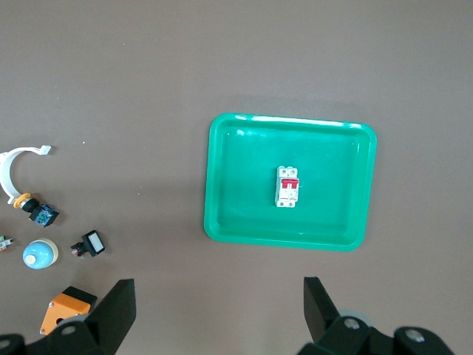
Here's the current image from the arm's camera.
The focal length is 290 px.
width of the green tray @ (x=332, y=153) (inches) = 13.1
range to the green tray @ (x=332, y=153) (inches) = 23.2
